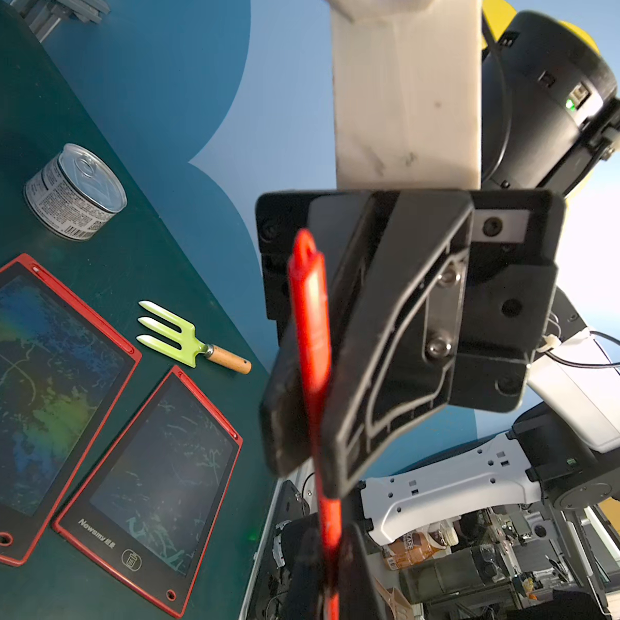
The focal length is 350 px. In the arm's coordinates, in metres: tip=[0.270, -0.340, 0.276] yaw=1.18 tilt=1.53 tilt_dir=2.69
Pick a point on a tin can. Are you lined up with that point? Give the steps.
Tin can: at (74, 195)
Where the gripper would land if lowered vertically: left of the picture
Offset right in the picture ~ -0.164 m (as if seen from straight overhead; perspective puts the point's pixel right of the landing spot)
Offset up in the picture ~ 0.316 m
Picture right, in the arm's axes = (cos(yaw), sin(yaw)) = (cos(1.18), sin(1.18)) = (0.381, 0.925)
Picture up, in the arm's axes = (-sin(yaw), cos(yaw)) = (-0.925, 0.381)
Move = offset right * picture right + offset up * picture up = -0.164 * (0.381, 0.925) + 0.316 * (-0.925, 0.381) = (-0.355, -0.031) m
New position = tip + move = (0.270, -0.340) + (-0.355, -0.031) = (-0.085, -0.371) m
Distance to move = sqrt((-0.355)**2 + (-0.031)**2) = 0.356 m
Lined up (within 0.02 m)? 0.356 >= 0.02, so no
